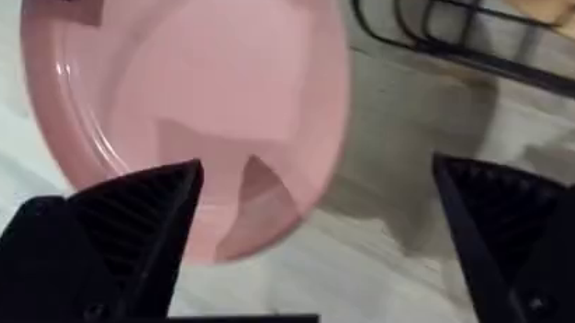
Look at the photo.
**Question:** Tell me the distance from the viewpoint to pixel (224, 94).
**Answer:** Depth: 23.3 cm.

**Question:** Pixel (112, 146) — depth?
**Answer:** Depth: 26.6 cm.

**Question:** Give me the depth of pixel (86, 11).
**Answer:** 24.9 cm from the camera.

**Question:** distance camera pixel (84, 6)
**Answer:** 24.8 cm.

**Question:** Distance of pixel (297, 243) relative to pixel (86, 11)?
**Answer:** Straight line: 22.4 cm.

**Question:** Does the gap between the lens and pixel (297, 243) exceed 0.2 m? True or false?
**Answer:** True.

